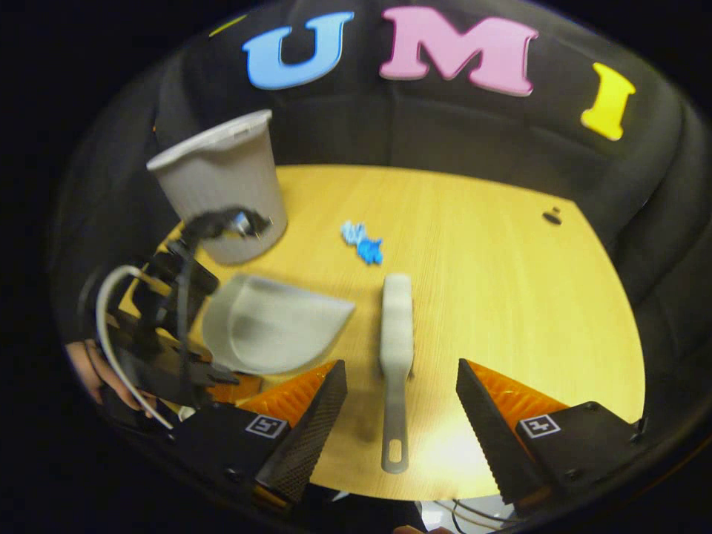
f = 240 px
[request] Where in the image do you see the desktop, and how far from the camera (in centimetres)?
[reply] (512,297), 28 cm
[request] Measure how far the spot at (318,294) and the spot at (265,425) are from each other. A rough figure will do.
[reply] ~24 cm
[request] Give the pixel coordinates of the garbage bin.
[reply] (222,185)
